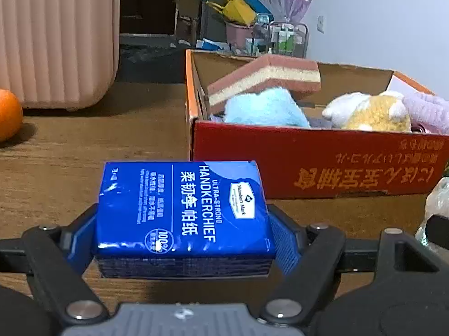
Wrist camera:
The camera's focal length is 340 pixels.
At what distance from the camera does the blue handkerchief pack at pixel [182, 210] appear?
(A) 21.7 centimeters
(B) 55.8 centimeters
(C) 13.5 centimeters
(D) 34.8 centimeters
C
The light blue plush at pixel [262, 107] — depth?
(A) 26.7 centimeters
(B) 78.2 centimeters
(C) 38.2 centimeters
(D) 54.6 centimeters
A
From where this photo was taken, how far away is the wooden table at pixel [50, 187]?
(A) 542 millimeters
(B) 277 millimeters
B
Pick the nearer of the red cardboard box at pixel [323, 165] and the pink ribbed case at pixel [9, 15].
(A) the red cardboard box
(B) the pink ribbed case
A
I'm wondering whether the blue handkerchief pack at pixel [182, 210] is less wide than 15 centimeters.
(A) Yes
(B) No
A
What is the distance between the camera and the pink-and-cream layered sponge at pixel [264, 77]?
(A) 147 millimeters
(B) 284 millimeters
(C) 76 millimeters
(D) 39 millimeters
B
